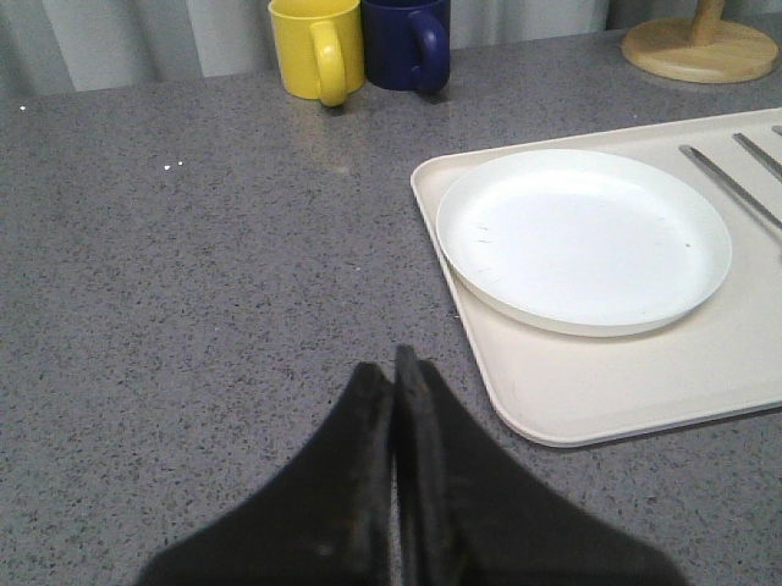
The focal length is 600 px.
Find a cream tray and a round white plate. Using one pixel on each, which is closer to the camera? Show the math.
Cream tray: pixel (637, 380), depth ≈ 32.2 cm
Round white plate: pixel (585, 239), depth ≈ 40.8 cm
Depths: 32.2 < 40.8
Closer: cream tray
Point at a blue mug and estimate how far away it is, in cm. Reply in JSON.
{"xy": [406, 39], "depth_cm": 56.4}
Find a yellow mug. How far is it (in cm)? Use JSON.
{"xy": [318, 48], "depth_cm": 53.5}
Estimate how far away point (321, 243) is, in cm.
42.6
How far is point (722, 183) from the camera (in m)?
0.452
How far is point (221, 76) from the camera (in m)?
0.655
